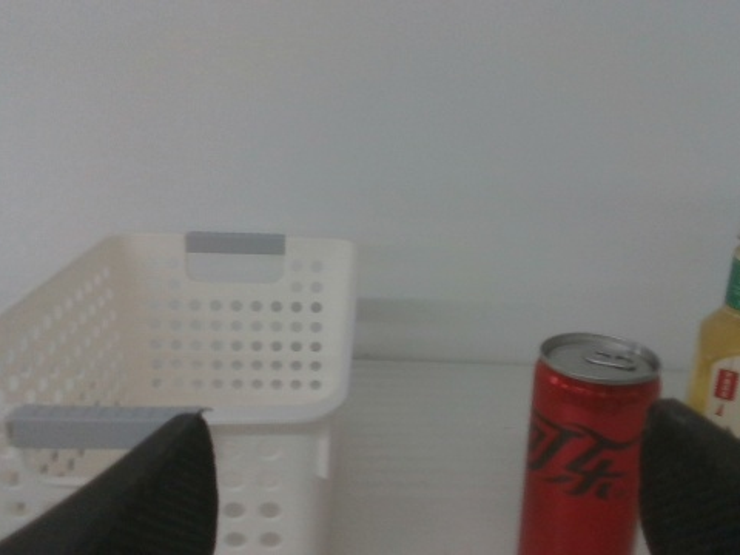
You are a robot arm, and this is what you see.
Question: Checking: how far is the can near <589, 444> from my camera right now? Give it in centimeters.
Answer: 30cm

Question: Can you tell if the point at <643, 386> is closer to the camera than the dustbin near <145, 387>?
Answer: yes

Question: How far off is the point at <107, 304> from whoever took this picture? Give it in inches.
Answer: 19in

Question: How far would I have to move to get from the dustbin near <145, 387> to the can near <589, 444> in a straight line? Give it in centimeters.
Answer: 36cm

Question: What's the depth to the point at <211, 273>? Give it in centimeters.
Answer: 52cm

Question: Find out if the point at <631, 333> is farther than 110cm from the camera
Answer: no

